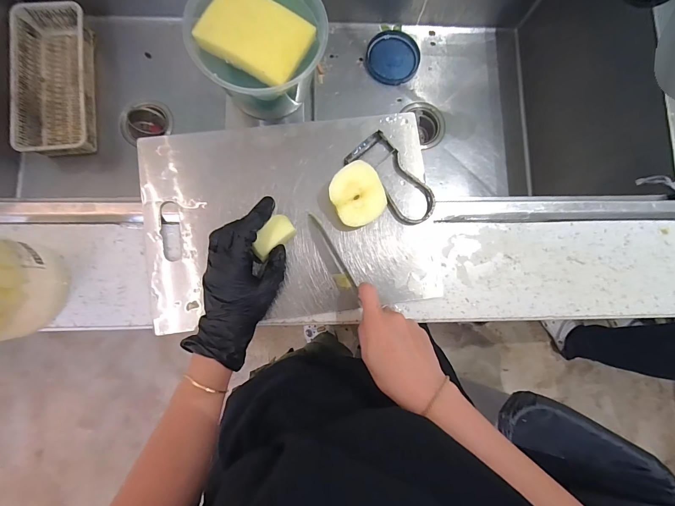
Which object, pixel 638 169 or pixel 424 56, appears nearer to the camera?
pixel 638 169

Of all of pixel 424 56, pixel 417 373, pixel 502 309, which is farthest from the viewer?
pixel 424 56

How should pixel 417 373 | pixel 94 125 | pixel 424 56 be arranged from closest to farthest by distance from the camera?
pixel 417 373
pixel 94 125
pixel 424 56

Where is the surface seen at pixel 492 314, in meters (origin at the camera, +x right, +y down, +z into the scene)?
(0.186, 0.074, 0.401)

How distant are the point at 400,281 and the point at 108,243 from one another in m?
0.338

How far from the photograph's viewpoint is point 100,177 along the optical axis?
700 millimetres

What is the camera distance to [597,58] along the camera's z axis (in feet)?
1.888

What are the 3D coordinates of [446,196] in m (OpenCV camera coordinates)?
(0.237, -0.123, 0.728)

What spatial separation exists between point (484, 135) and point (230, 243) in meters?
0.633

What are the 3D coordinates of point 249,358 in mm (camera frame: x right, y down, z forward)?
(-299, 358, 1136)

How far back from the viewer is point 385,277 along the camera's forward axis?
394 mm

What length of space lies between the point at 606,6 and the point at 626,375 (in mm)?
1161

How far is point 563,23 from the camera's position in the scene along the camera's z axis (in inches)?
24.81

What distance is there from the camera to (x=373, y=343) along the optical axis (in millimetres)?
323

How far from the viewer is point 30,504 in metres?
1.020

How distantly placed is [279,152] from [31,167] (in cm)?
60.5

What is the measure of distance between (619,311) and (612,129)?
33.0 centimetres

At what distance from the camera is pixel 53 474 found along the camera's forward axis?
40.99 inches

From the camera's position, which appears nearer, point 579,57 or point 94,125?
point 579,57

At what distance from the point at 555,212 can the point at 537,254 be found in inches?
2.20

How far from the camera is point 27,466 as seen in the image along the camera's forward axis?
3.394 ft

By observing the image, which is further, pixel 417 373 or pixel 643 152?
pixel 643 152

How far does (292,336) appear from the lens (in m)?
1.143
